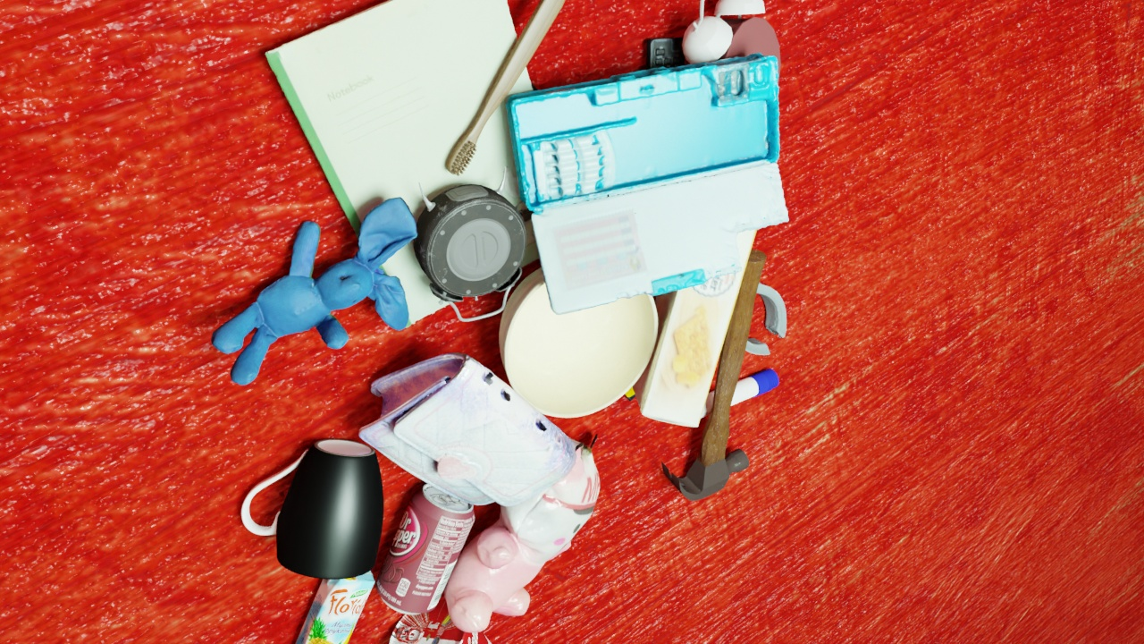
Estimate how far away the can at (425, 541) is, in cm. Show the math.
Edge pixels: (450, 495), (397, 610)
Real size ≈ 12.1 cm
Size in the image = √((450 - 397)² + (610 - 495)²) = 127 px
Focal length ≈ 820 px
Distance from the camera = focal length × real size / size in the image = 820 × 12.1 / 127 = 78.1 cm
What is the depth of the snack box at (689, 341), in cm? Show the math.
Edge pixels: (743, 232), (688, 427)
Real size ≈ 19.5 cm
Size in the image = √((743 - 688)² + (427 - 232)²) = 203 px
Distance from the camera = focal length × real size / size in the image = 820 × 19.5 / 203 = 78.8 cm
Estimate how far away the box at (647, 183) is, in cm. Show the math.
Edge pixels: (522, 199), (779, 151)
Real size ≈ 22.0 cm
Size in the image = √((779 - 522)² + (199 - 151)²) = 261 px
Distance from the camera = focal length × real size / size in the image = 820 × 22.0 / 261 = 69.1 cm
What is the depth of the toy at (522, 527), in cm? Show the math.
Edge pixels: (588, 446), (463, 632)
Real size ≈ 22.2 cm
Size in the image = √((588 - 463)² + (632 - 446)²) = 224 px
Distance from the camera = focal length × real size / size in the image = 820 × 22.2 / 224 = 81.3 cm
